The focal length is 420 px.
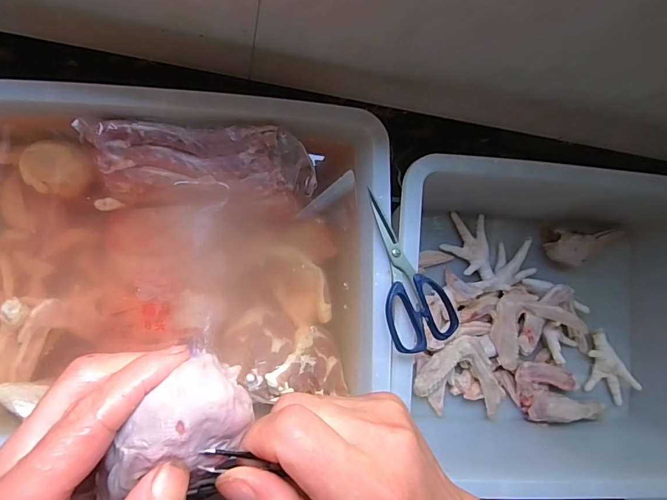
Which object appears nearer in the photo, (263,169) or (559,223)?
(263,169)

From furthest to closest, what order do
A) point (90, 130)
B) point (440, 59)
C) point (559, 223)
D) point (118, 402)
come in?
point (559, 223), point (440, 59), point (90, 130), point (118, 402)

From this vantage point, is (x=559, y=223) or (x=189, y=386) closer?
(x=189, y=386)

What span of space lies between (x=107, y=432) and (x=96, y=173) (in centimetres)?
39.8

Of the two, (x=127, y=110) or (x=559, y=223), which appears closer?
(x=127, y=110)

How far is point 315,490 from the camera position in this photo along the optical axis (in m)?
0.149

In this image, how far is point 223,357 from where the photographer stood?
46.9 centimetres

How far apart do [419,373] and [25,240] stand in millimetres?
530

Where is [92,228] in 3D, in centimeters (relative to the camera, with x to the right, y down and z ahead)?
(-29.5, -2.6, 48.8)

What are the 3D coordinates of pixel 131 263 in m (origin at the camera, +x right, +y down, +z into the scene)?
(-0.239, 0.016, 0.475)

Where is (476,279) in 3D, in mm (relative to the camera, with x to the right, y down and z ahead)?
(206, 45, 653)

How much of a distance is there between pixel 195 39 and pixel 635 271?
68.9 centimetres

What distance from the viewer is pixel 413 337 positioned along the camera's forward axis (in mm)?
471

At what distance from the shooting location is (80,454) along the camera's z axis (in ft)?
0.444

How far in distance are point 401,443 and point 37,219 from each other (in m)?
0.485

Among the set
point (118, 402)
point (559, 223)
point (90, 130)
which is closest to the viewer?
point (118, 402)

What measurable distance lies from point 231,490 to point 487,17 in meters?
0.426

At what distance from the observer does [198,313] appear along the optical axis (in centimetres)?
46.7

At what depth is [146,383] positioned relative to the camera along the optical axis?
6.00 inches

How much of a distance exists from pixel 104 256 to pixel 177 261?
3.66 inches

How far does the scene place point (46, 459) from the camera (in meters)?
0.130

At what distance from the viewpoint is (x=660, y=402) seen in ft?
2.175

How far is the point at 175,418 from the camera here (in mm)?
148
